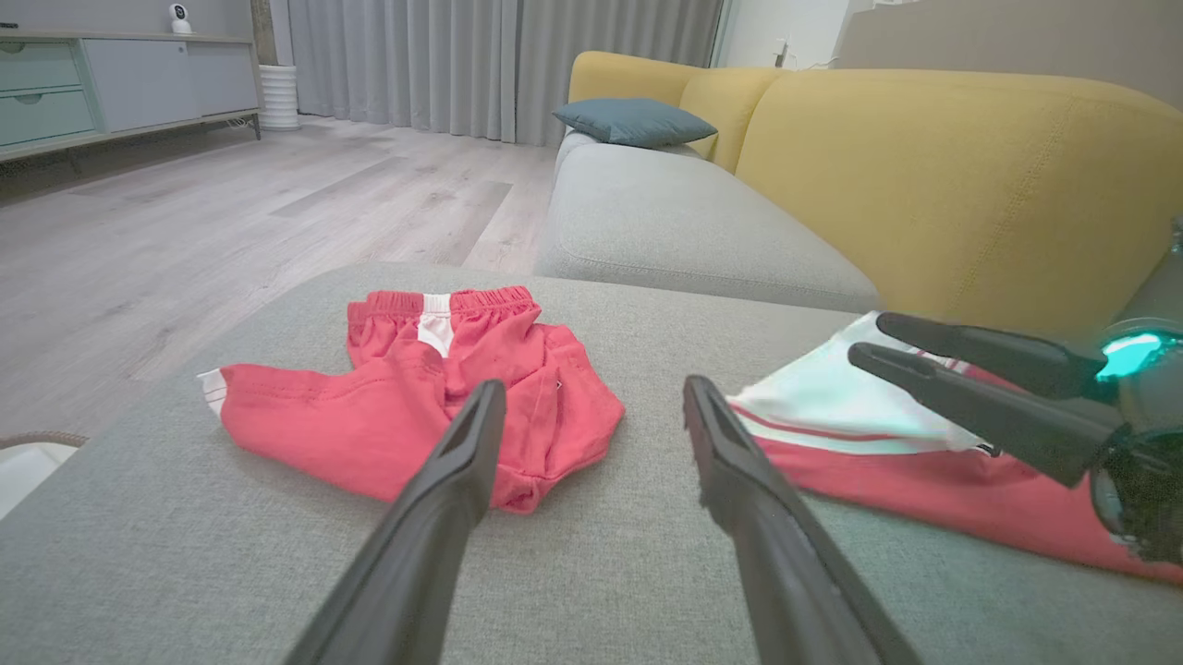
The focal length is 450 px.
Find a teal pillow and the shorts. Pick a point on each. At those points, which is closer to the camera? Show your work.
Teal pillow: pixel (634, 120), depth ≈ 160.5 cm
Shorts: pixel (406, 417), depth ≈ 21.9 cm
Comparison: 21.9 < 160.5
Answer: shorts
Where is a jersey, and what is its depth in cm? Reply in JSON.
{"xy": [924, 489], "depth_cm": 24.9}
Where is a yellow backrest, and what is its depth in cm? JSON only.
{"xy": [924, 166], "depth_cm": 70.8}
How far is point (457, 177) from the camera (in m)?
2.305
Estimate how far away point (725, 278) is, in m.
0.663
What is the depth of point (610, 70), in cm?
255.1
